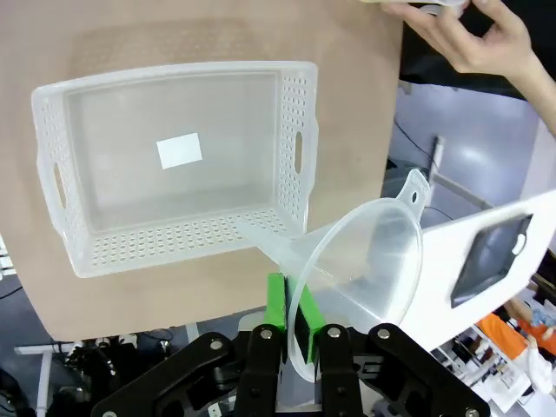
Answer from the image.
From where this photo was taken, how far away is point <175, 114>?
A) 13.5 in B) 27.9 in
A)
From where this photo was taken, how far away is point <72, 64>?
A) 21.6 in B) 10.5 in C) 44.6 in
B)
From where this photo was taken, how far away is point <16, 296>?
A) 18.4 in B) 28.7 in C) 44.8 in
C)
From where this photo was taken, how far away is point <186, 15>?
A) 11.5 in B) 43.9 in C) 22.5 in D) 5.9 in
A)
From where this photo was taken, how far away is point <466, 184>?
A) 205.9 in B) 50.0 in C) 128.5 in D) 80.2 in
D)
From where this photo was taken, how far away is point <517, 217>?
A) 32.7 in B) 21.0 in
A)
